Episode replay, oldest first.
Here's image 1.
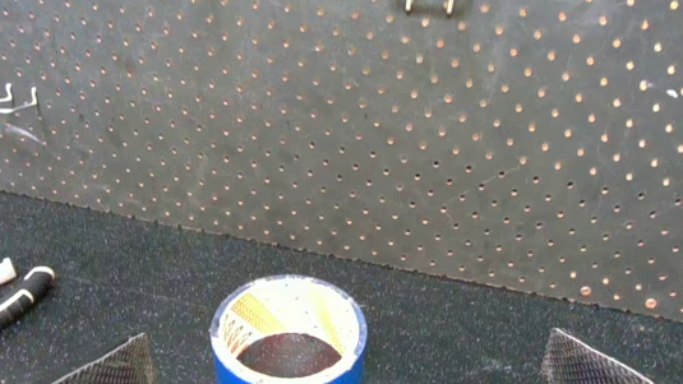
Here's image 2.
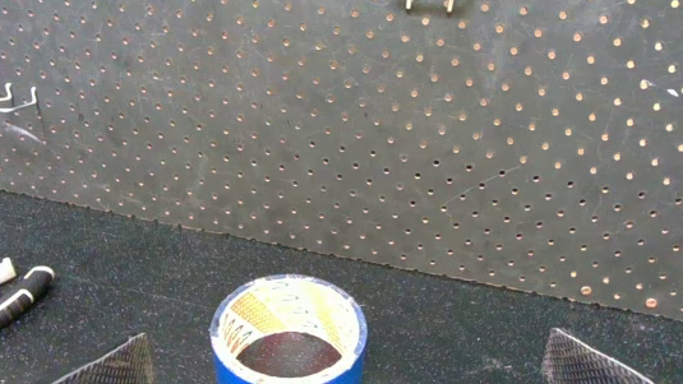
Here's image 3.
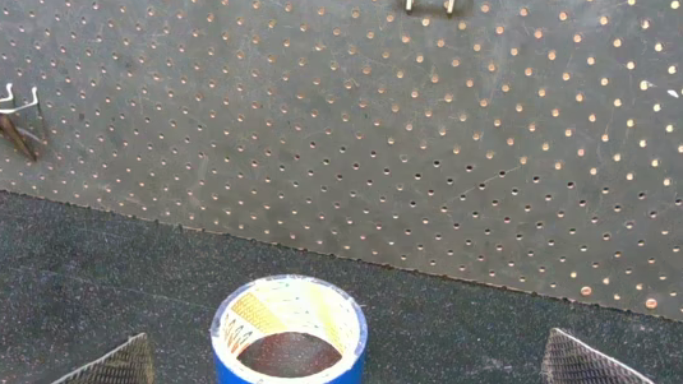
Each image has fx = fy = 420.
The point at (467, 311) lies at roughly 0.33 meters from the camera.
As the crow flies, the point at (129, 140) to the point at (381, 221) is 0.25 meters.
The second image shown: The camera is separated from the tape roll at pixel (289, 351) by 0.28 meters.
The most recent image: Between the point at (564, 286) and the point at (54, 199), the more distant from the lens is the point at (54, 199).
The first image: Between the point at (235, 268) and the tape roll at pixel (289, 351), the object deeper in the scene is the point at (235, 268).
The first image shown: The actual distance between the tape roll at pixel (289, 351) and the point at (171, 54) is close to 0.26 meters.
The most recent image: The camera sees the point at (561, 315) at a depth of 0.33 meters.
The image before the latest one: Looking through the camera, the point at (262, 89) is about 0.35 meters away.
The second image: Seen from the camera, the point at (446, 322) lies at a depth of 0.32 meters.
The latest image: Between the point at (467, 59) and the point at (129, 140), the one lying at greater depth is the point at (129, 140).
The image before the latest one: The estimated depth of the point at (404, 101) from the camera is 0.32 meters.
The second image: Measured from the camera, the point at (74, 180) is 0.43 meters away.
